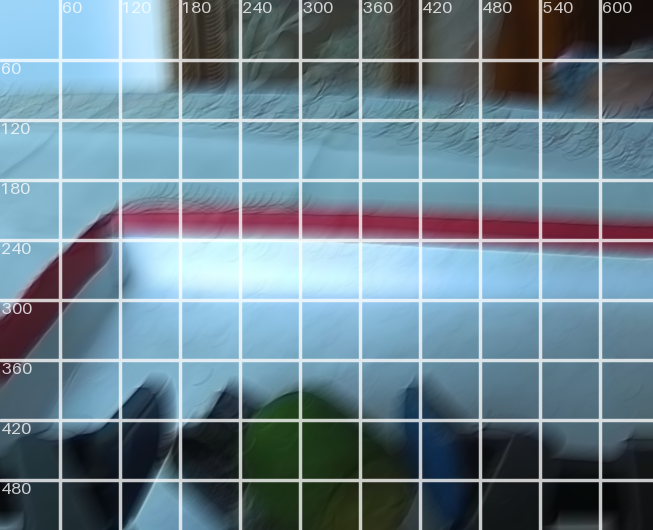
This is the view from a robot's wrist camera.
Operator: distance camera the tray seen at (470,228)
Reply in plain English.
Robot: Roughly 26.7 centimetres.
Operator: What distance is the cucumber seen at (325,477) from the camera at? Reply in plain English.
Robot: I'd say 12.4 centimetres.
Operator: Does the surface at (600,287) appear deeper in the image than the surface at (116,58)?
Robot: Nope.
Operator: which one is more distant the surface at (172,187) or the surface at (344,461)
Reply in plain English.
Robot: The surface at (172,187) is more distant.
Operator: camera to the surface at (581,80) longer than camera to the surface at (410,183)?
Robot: Yep.
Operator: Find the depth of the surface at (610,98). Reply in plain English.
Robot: 97.7 centimetres from the camera.
